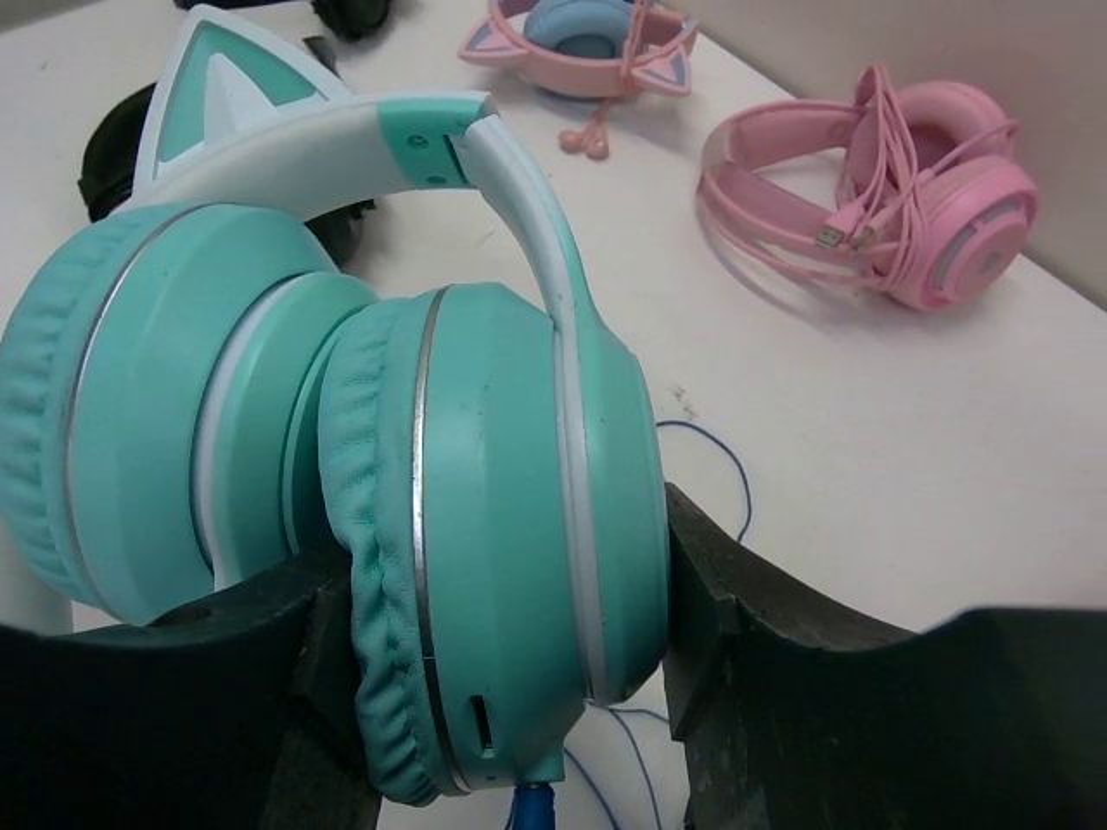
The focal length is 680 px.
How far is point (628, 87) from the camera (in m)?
0.50
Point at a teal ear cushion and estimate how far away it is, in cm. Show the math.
Location: (367, 398)
Endpoints: (373, 307), (390, 797)
Apparent span = √((390 − 373)² + (797 − 307)²) = 490 px
Real span ≈ 7.9 cm
Distance = focal length × real span ÷ apparent span = 680 × 7.9 ÷ 490 = 11.0 cm
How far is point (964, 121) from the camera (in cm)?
43.5
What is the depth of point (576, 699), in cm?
10.6
